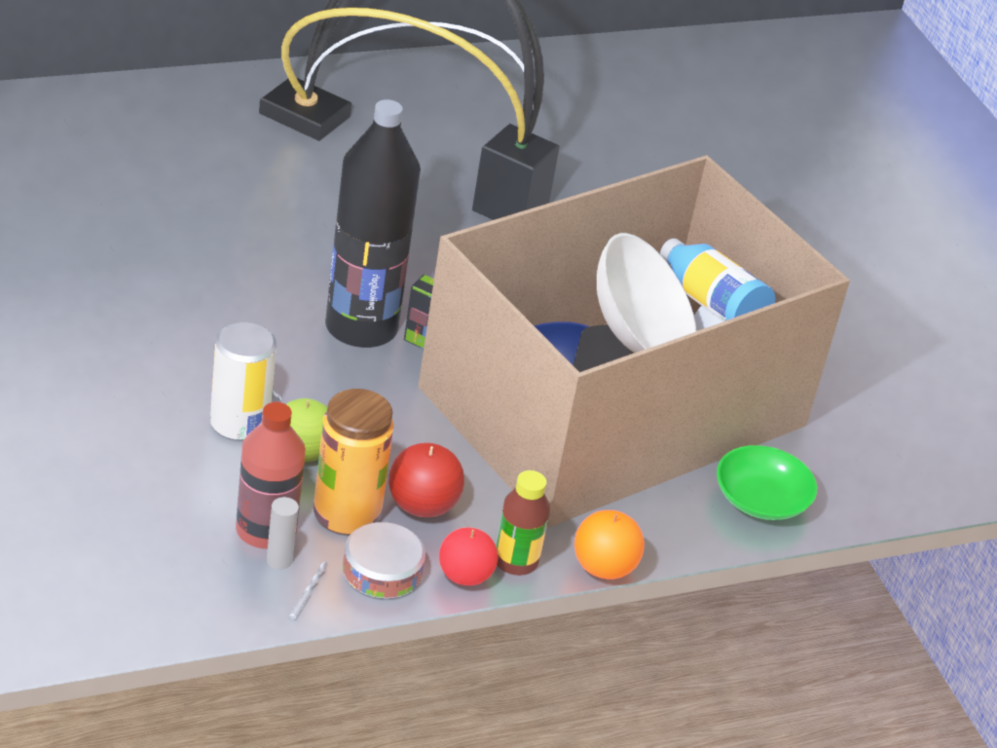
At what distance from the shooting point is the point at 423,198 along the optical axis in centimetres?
289.1

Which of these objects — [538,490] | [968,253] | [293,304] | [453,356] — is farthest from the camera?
[968,253]

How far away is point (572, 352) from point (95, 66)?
2.709 feet

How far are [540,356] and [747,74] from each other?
1001mm

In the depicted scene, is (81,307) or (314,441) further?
(81,307)

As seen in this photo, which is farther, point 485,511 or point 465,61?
point 465,61

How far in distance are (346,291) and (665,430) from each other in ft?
1.36

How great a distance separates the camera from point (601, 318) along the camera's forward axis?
2.73 meters

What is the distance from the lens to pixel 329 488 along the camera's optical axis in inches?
93.34

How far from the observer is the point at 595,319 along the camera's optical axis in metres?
2.72

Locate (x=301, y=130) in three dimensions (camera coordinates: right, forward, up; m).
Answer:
(-0.260, 2.959, 0.320)

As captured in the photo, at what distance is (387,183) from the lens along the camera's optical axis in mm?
2499

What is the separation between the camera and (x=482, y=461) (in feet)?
8.29

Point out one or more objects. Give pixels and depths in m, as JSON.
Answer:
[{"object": "can", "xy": [384, 560], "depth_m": 2.340}]

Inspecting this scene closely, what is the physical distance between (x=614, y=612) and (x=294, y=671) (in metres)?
0.53

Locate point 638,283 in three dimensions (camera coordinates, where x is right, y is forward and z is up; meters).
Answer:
(0.160, 2.568, 0.103)

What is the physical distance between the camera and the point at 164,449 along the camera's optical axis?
2472 millimetres

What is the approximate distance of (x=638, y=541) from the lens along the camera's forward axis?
238.3cm
